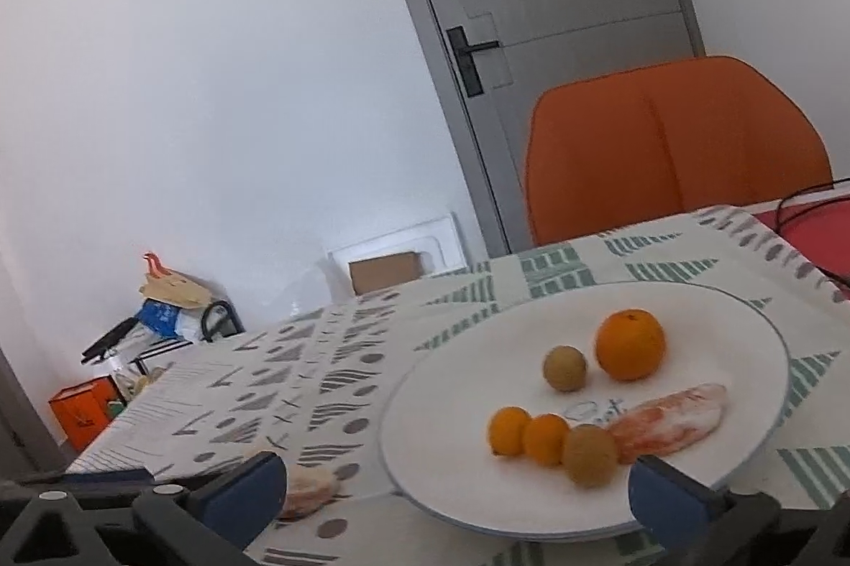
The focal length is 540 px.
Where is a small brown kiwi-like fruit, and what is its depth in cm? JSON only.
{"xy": [565, 365], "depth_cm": 29.9}
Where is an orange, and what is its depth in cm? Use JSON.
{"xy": [628, 339], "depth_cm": 28.2}
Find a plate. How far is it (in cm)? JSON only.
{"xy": [433, 430], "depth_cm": 28.1}
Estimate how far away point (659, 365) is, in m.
0.290
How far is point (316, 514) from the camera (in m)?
0.282
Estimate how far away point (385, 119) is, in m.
1.649
